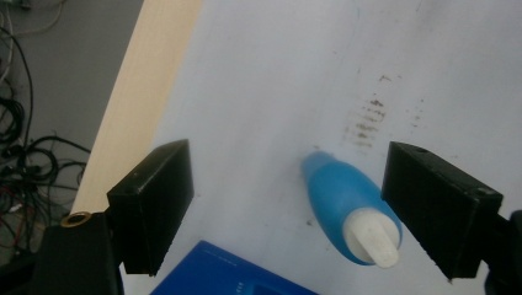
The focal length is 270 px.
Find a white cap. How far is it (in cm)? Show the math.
Pixel: (371, 230)
Edges: (345, 237), (399, 237)
Size in the image = 399 - 345 = 54 px
Real size ~ 3.2 cm
Distance = focal length * real size / size in the image = 270 * 3.2 / 54 = 16.0 cm
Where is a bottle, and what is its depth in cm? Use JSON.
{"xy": [357, 219], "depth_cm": 17.4}
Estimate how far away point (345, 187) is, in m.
0.201
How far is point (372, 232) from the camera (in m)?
0.165
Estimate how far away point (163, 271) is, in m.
0.386
